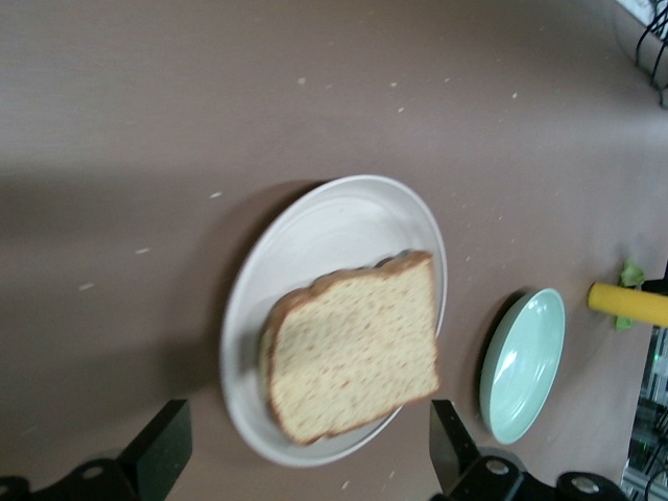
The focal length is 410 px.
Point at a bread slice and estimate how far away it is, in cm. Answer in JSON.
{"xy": [349, 341], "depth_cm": 27.2}
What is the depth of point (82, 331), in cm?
19.0
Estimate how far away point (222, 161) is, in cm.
22.1
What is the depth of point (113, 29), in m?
0.177
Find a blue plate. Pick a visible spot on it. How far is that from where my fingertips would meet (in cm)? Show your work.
Where the fingertips would meet: at (312, 408), depth ≈ 16.4 cm
Blue plate: at (520, 365), depth ≈ 53.6 cm
Ahead = object depth - fingertip depth = 53.6 - 16.4 = 37.2 cm
Right of the fingertips ≈ 25.4 cm
Down from the fingertips ≈ 8.5 cm
Straight-line distance = sqrt(ahead^2 + right^2 + down^2) = sqrt(37.2^2 + 25.4^2 + 8.5^2) = 45.8 cm
